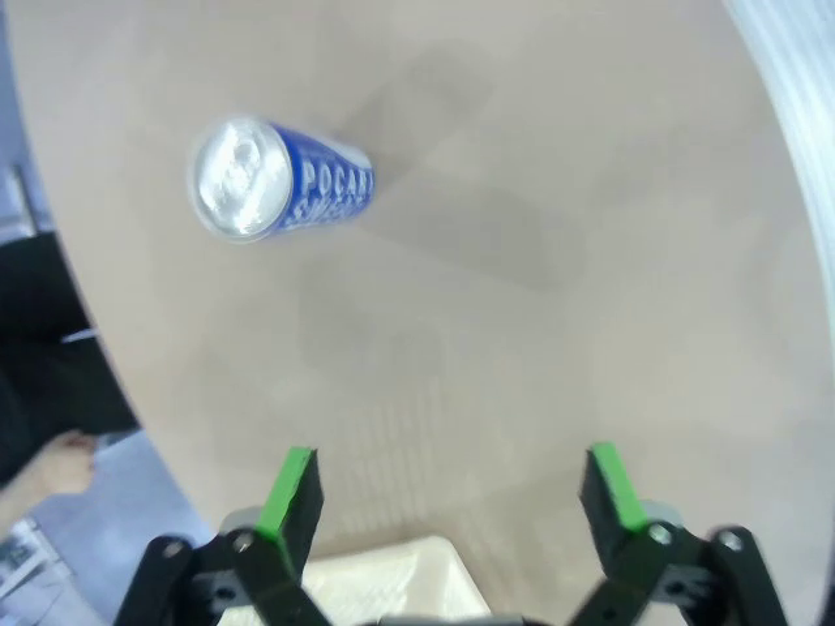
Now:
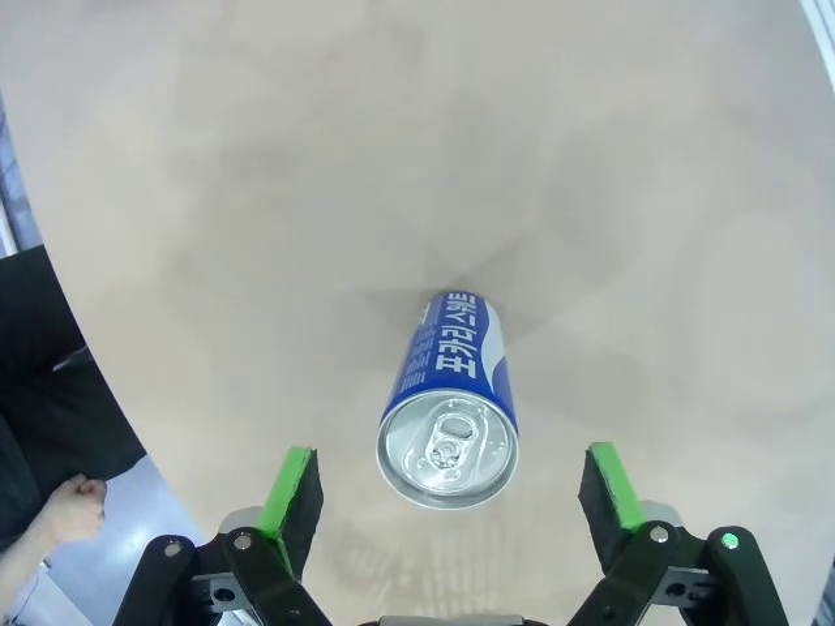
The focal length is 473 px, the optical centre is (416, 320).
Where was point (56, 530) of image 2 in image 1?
[46, 477]
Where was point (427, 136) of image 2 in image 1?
[304, 32]
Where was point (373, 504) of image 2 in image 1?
[287, 379]
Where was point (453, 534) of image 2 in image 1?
[366, 412]
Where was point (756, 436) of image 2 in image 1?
[687, 288]
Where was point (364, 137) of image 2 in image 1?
[259, 43]
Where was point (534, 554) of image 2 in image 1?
[455, 440]
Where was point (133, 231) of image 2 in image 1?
[99, 152]
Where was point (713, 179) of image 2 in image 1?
[561, 21]
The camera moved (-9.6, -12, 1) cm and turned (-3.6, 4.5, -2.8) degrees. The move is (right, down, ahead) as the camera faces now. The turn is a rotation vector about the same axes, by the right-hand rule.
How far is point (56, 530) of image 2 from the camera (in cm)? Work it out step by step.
In image 1: (46, 477)
Lens distortion: too large to triangulate
Depth ≈ 47.3 cm
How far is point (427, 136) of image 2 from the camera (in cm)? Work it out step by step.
In image 1: (304, 32)
Lens distortion: too large to triangulate
Depth ≈ 25.4 cm
